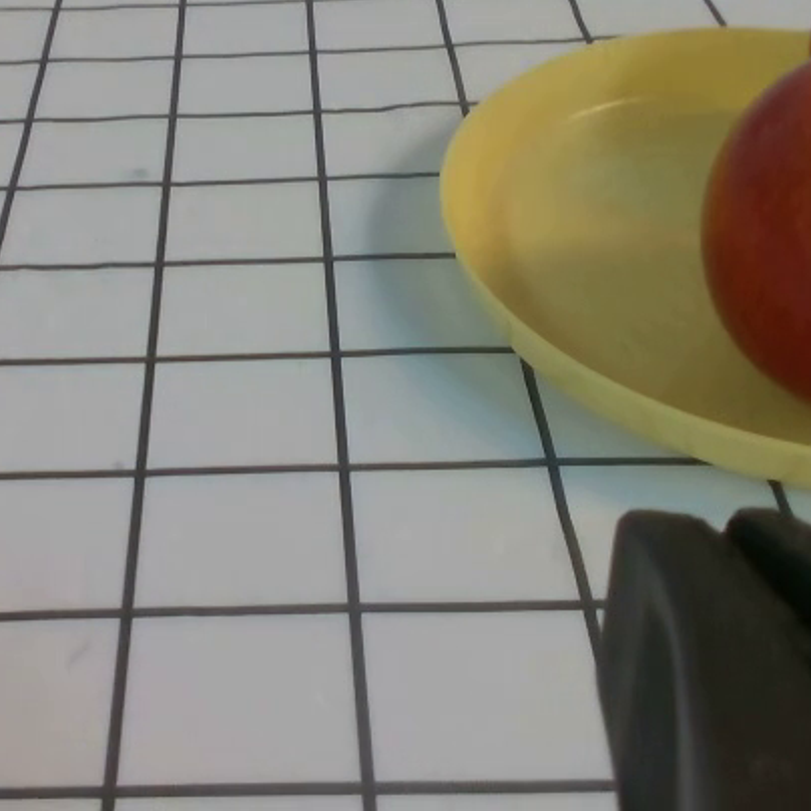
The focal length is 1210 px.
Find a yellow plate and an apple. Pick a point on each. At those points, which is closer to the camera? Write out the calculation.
Yellow plate: at (575, 173), depth ≈ 35.5 cm
Apple: at (797, 187), depth ≈ 24.5 cm
Depths: 24.5 < 35.5
Closer to the camera: apple
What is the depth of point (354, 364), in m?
0.304
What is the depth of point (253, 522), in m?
0.268
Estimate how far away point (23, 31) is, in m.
0.446
